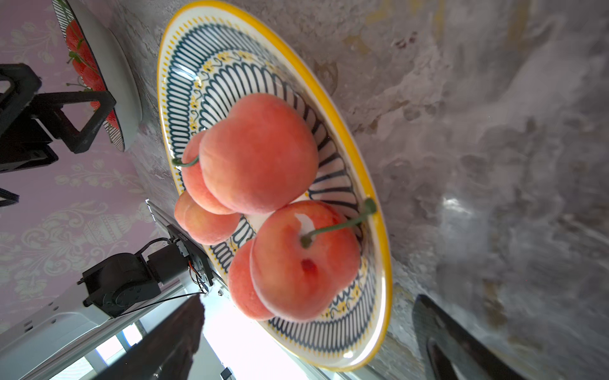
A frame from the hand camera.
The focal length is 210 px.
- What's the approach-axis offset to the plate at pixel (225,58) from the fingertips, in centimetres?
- ~7.3 cm
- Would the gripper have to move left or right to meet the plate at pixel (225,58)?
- left
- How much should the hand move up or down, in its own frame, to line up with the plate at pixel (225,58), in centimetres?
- 9.4 cm up
